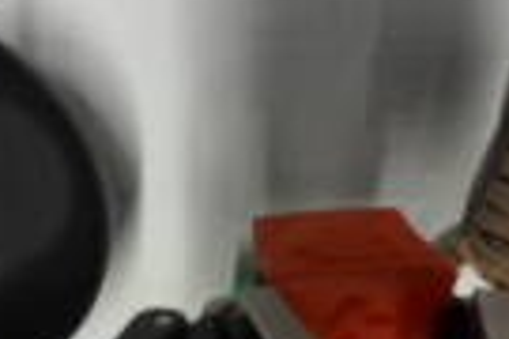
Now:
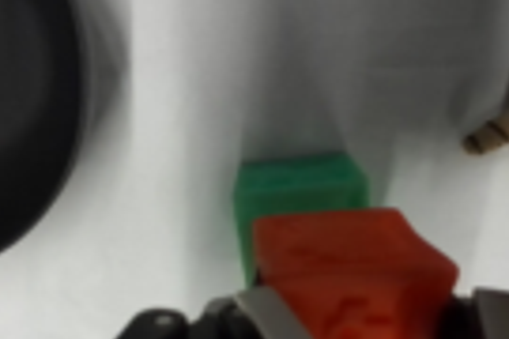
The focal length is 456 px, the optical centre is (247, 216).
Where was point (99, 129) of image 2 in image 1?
[113, 245]
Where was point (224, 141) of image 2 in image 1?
[221, 255]
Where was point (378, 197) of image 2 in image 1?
hidden
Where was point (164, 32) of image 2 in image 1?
[170, 167]
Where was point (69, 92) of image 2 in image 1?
[88, 217]
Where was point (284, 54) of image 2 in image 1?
[273, 186]
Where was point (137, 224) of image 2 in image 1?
hidden
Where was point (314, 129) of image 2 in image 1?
hidden
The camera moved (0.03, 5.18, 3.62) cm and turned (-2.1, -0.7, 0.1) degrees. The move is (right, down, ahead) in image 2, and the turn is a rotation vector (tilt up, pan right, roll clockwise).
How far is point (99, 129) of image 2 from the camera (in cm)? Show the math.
In image 1: (113, 245)
Lens distortion: small
Without the rotation = (113, 245) rotated by (2.1, 0.7, -0.1) degrees = (119, 228)
Shift in y = 228 - 129 = 99 px
Pixels from centre = 228 - 216 = 12 px
Depth = (focal length · move down - pixels from centre · move ahead) / shift = (456 · 5.18 - 12 · 3.62) / 99 = (2362.08 - 43.44) / 99 = 2318.64 / 99 = 23.4 cm
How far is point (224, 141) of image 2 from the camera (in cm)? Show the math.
In image 1: (221, 255)
Lens distortion: small
Without the rotation = (221, 255) rotated by (2.1, 0.7, -0.1) degrees = (227, 238)
Shift in y = 238 - 141 = 97 px
Pixels from centre = 238 - 216 = 22 px
Depth = (focal length · move down - pixels from centre · move ahead) / shift = (456 · 5.18 - 22 · 3.62) / 97 = (2362.08 - 79.64) / 97 = 2282.44 / 97 = 23.5 cm
